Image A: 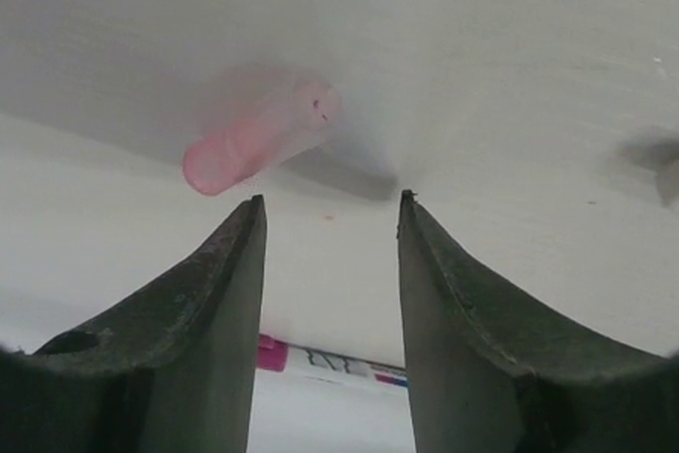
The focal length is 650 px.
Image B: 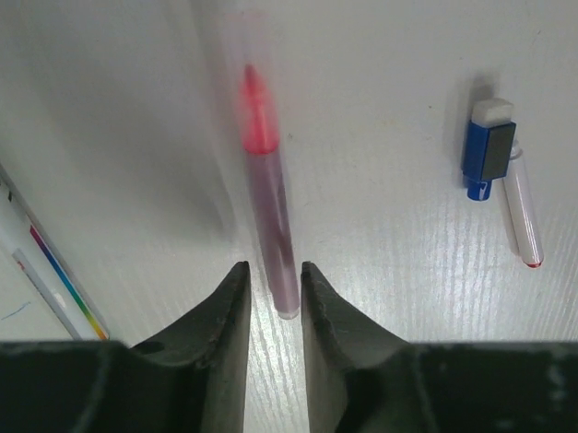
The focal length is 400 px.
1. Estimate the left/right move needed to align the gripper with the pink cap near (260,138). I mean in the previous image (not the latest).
Left: 1.5 cm
